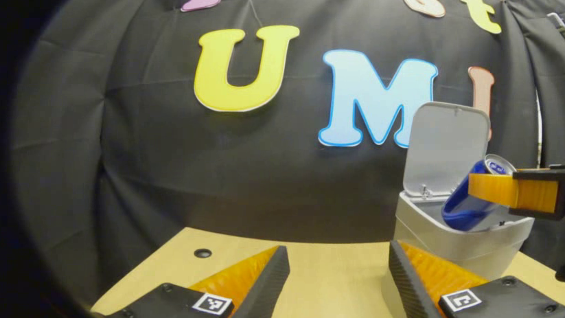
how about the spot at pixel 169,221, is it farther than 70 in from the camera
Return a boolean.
false

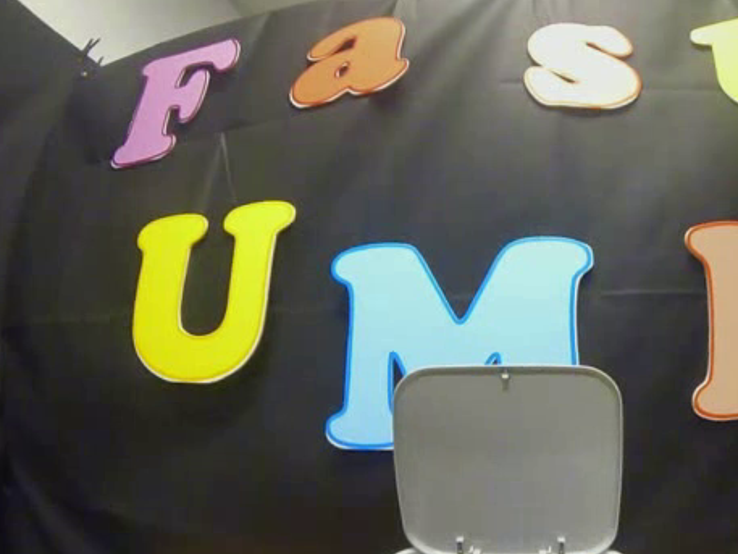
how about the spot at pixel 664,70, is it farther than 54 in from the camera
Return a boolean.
false

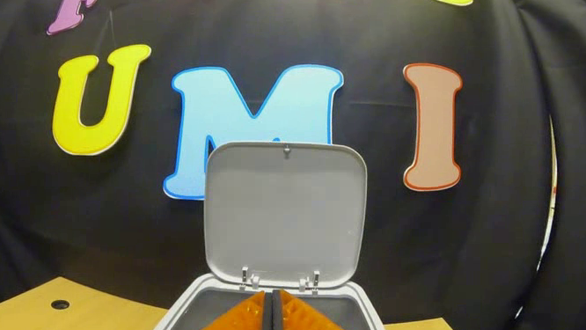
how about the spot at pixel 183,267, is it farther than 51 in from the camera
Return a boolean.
false

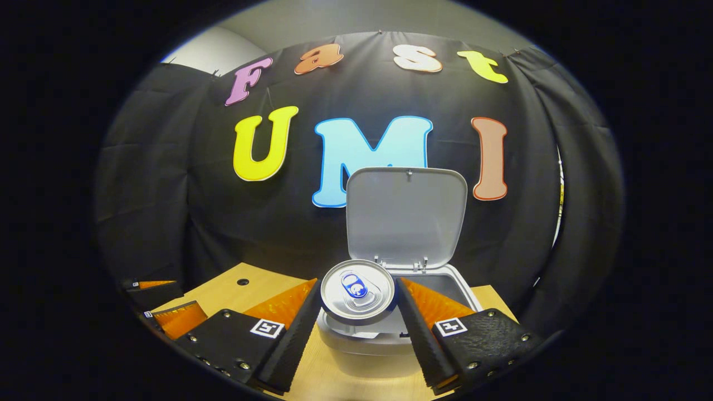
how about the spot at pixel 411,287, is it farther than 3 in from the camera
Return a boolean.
true

